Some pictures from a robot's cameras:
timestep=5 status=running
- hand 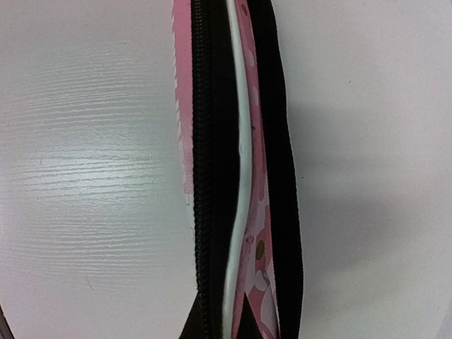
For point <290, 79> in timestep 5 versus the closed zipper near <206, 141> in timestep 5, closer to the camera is the closed zipper near <206, 141> in timestep 5.
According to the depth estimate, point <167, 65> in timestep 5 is seven inches from the camera.
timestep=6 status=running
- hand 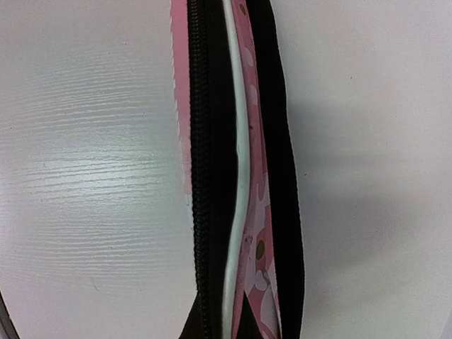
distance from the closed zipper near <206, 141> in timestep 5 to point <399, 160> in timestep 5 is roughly ten inches
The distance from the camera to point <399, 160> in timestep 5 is nine inches.
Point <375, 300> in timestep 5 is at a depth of nine inches.
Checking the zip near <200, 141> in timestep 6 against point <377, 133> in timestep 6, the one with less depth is the zip near <200, 141> in timestep 6.
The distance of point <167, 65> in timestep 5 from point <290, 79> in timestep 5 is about four inches.
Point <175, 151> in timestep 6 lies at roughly eight inches from the camera.
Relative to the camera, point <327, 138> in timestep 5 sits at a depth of eight inches.
